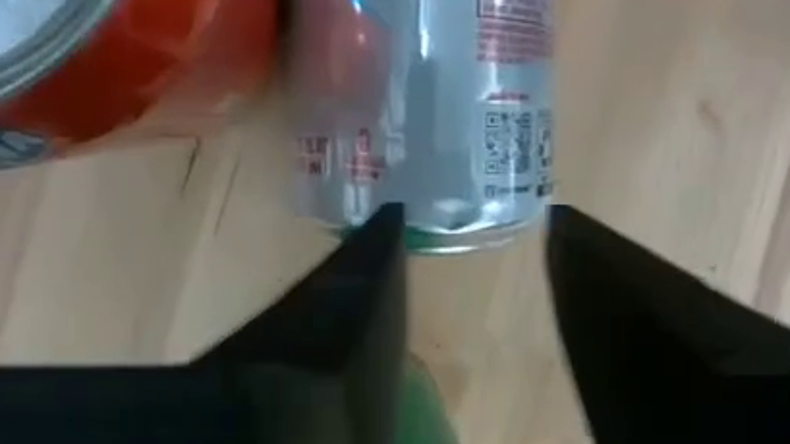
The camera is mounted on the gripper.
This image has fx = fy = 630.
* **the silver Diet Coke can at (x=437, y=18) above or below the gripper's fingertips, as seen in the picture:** above
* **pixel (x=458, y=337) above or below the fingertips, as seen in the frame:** below
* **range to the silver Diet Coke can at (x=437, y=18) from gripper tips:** 2 inches
